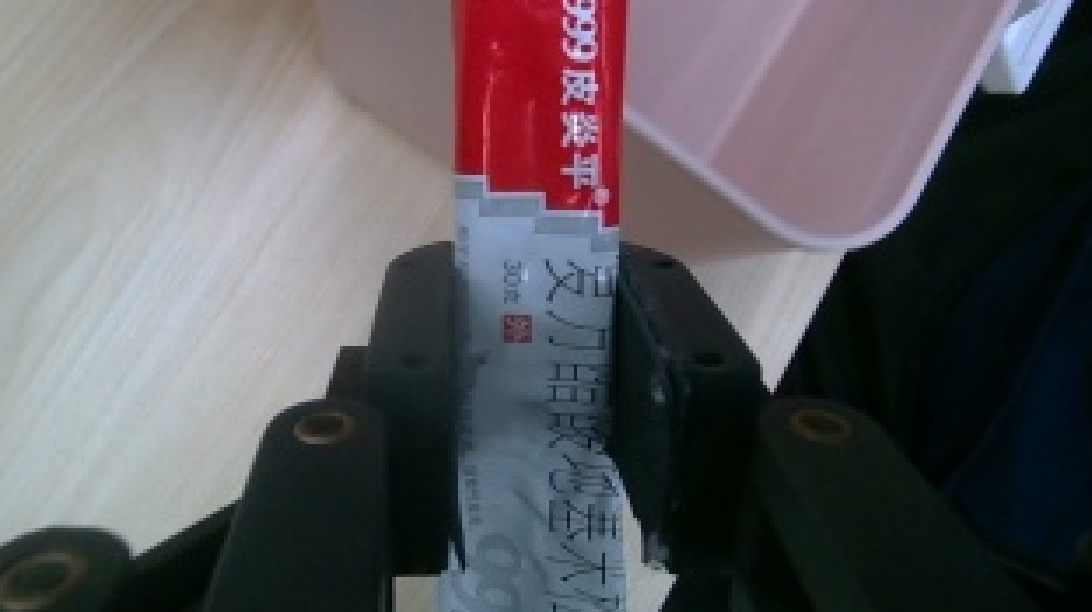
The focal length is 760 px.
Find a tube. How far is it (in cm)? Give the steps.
Position in the image: (533, 596)
Opposite edges: (456, 258), (617, 258)
Size in the image = 617 − 456 = 161 px
Real size ≈ 2.0 cm
Distance from the camera = focal length × real size ÷ size in the image = 760 × 2.0 ÷ 161 = 9.4 cm
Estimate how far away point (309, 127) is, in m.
0.271
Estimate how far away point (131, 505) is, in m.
0.249
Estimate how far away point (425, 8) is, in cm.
16.3
